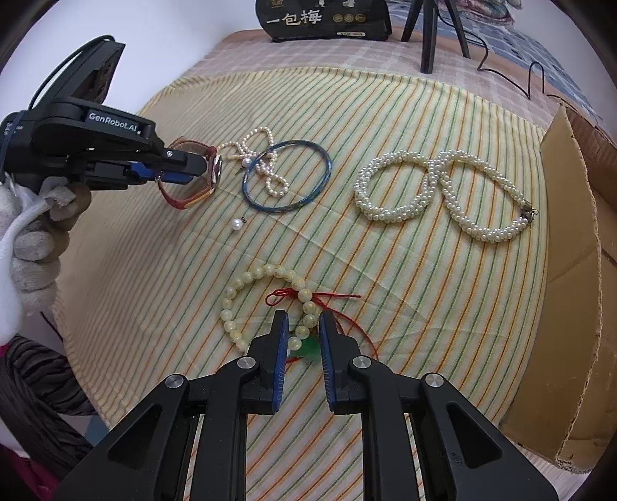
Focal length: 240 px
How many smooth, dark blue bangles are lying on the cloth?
There is one smooth, dark blue bangle lying on the cloth.
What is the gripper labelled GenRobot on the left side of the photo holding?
It is holding a rounded, shiny item with a reddish-brown band.
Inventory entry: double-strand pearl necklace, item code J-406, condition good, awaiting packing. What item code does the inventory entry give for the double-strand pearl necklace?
The item code given for the necklace is J-406.
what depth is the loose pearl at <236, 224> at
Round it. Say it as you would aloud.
Six inches
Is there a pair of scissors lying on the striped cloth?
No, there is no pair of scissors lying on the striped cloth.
